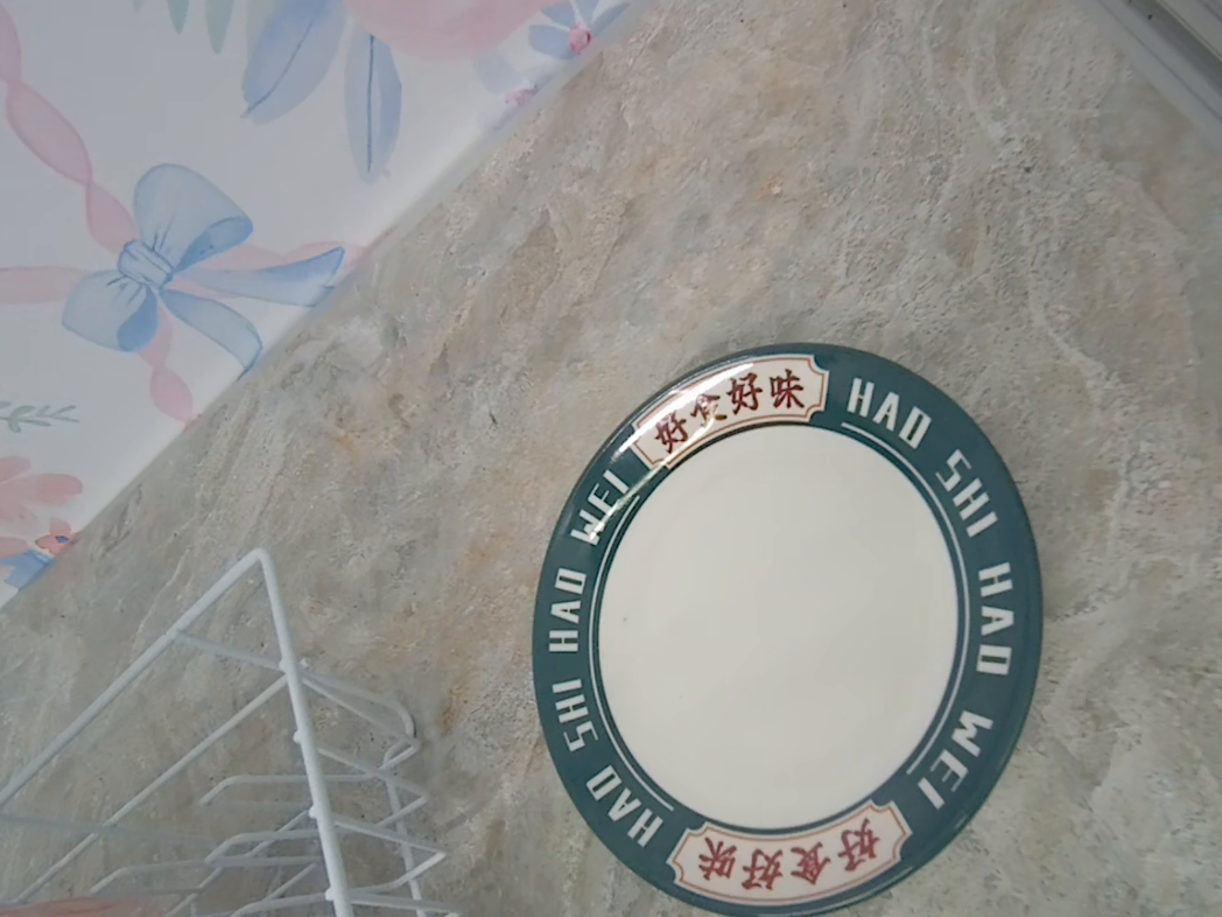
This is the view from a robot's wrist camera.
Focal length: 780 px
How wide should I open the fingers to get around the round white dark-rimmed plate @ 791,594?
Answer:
19.8 cm.
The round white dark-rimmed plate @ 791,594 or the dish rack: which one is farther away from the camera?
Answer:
The dish rack.
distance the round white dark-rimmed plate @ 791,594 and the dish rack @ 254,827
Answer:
32.8 cm.
